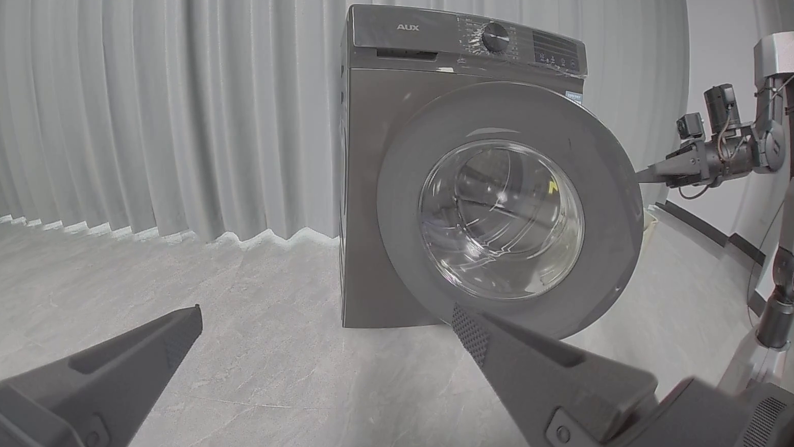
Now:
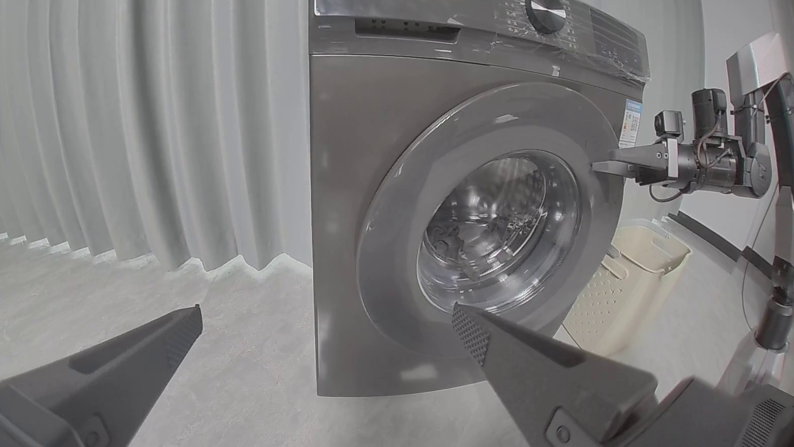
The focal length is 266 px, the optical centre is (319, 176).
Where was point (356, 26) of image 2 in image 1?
[377, 52]
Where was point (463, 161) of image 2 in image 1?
[442, 132]
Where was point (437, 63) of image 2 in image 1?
[424, 73]
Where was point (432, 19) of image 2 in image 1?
[421, 47]
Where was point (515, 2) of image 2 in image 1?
[474, 33]
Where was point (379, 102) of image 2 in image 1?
[390, 96]
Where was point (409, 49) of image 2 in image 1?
[407, 65]
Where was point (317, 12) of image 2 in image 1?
[355, 44]
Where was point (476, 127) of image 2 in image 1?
[449, 111]
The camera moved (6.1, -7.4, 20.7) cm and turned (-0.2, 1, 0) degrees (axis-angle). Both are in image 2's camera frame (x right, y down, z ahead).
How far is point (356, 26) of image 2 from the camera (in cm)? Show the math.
Match in image 1: (377, 52)
Lens distortion: too large to triangulate
Depth ≈ 26.6 cm
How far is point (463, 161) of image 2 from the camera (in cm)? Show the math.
Match in image 1: (442, 132)
Lens distortion: too large to triangulate
Depth ≈ 32.1 cm
